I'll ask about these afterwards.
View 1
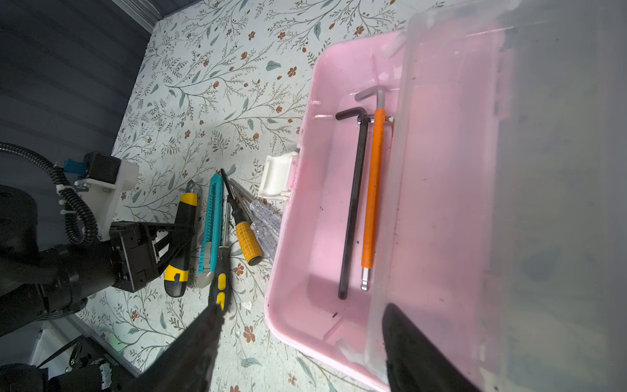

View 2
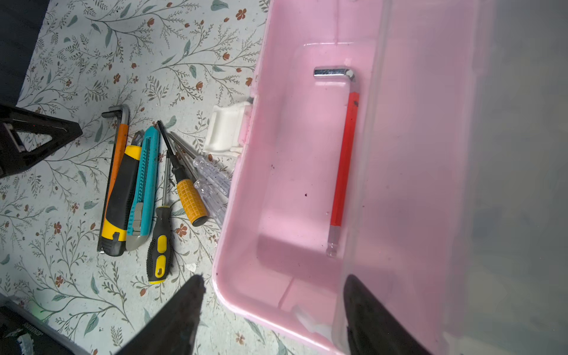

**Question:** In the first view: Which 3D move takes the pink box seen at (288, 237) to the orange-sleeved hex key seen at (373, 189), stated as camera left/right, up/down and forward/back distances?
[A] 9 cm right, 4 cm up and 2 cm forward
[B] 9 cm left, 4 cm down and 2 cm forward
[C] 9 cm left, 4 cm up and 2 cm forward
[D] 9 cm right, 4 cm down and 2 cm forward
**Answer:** A

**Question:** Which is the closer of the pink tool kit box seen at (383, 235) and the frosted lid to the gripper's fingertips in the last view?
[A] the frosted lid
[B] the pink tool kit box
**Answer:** B

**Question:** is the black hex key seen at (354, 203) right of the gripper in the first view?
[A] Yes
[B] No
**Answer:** A

